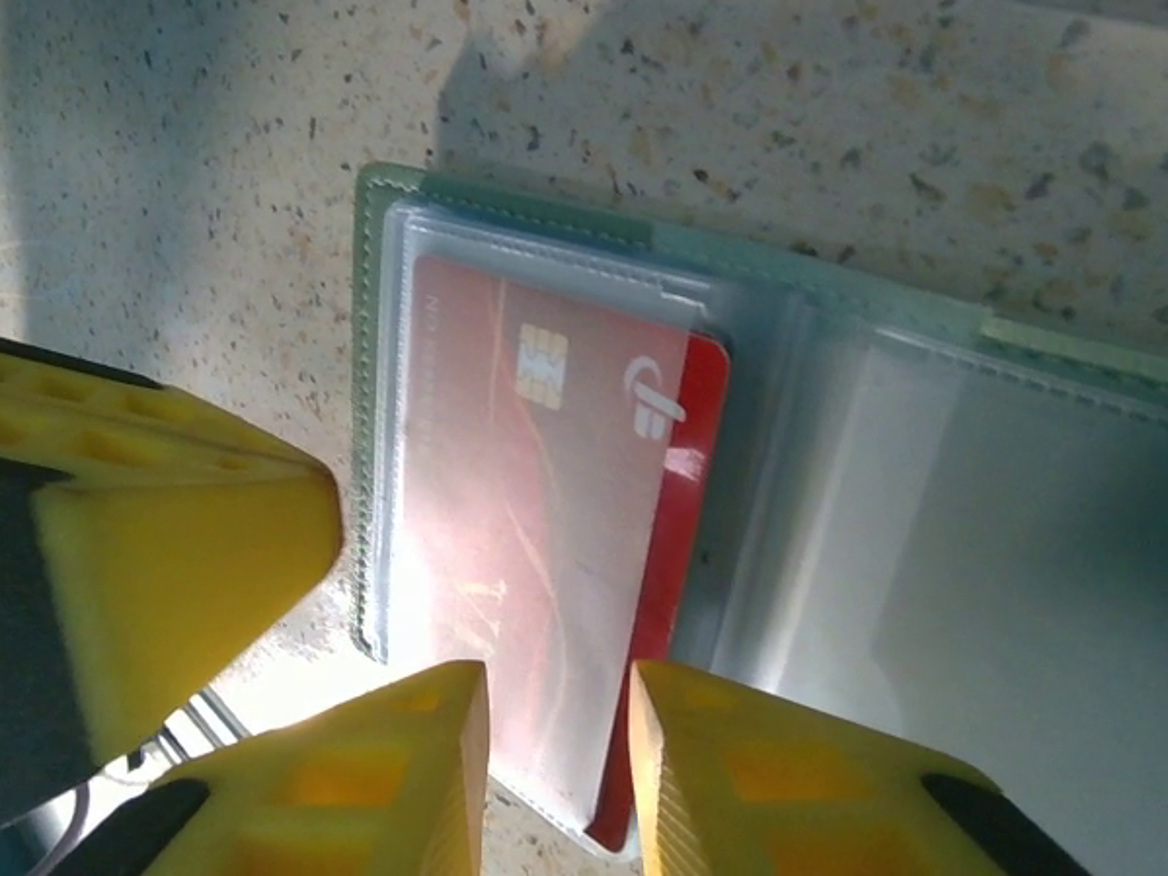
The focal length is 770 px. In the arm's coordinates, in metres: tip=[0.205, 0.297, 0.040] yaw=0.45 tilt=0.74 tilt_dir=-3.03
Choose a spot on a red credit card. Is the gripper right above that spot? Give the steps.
Red credit card: at (558, 422)
Where the gripper would land: (646, 637)
Gap right in the picture ≈ -0.015 m
Gap up in the picture ≈ 0.029 m
Picture right, in the arm's axes = (cos(yaw), sin(yaw)) = (cos(0.45), sin(0.45)) = (0.900, 0.435)
Picture up, in the arm's axes = (-sin(yaw), cos(yaw)) = (-0.435, 0.900)
Move = gap right * picture right + gap up * picture up = -0.015 * (0.900, 0.435) + 0.029 * (-0.435, 0.900) = (-0.026, 0.020) m
Target = tip + move = (0.205, 0.297) + (-0.026, 0.020) = (0.179, 0.317) m
Distance to move = sqrt((-0.026)^2 + 0.020^2) = 0.033 m
Lined up (within 0.02 m)? 0.033 >= 0.02, so no
